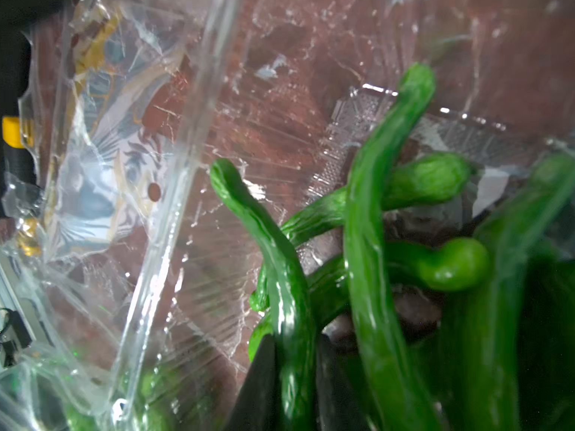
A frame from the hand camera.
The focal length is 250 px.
Prompt: Which side of the photo is the container @ 543,56 on, right or left?
Response: Right

Prompt: If the image were mirrored left to right before planning, on which side, left or right, would the container @ 543,56 appear?
Response: Left

